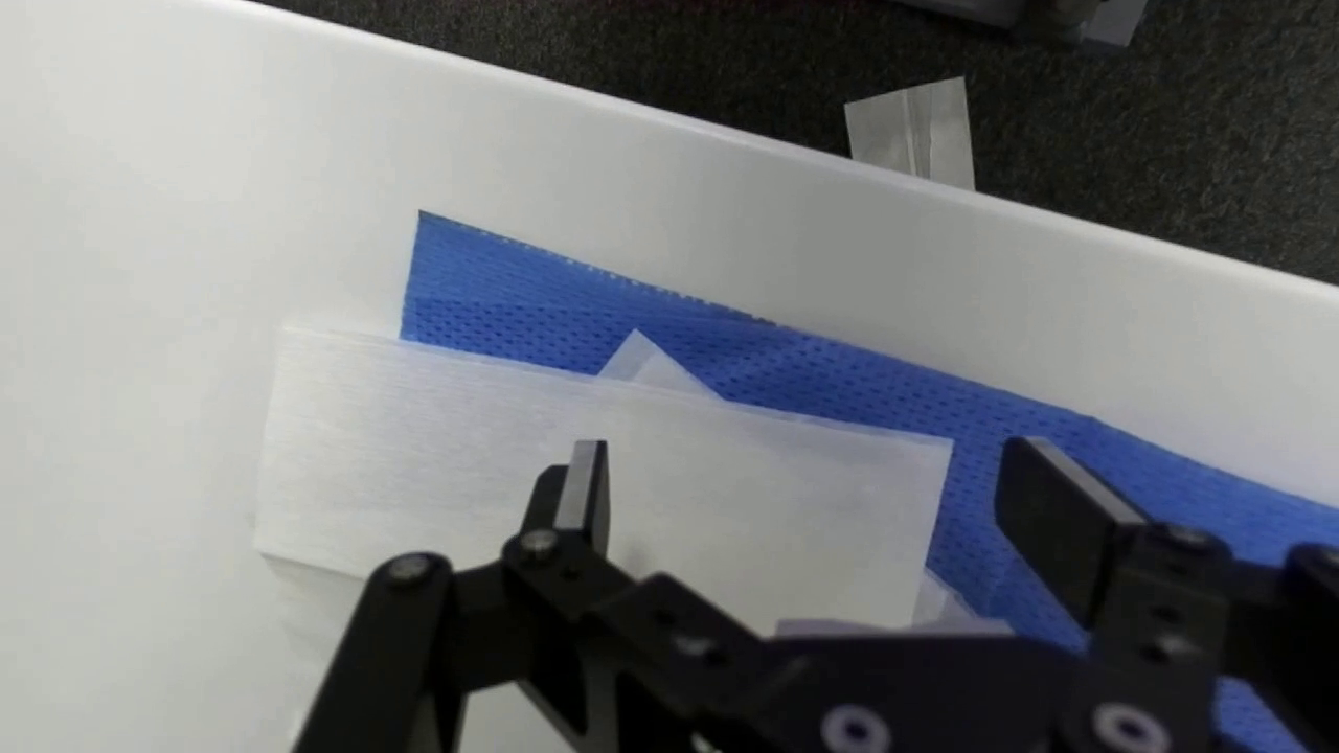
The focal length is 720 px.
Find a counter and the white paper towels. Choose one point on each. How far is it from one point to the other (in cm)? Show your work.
Counter: pixel (157, 241), depth ≈ 24.3 cm
White paper towels: pixel (774, 511), depth ≈ 19.2 cm
Offset across the image ≈ 21.7 cm
Depth offset = 24.3 - 19.2 = 5.1 cm
Distance = √(offset across the image² + depth offset²) = √(21.7² + 5.1²) = 22.3 cm
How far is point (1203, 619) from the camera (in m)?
0.088
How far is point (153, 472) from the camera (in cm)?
26.7
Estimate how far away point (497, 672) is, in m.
0.115
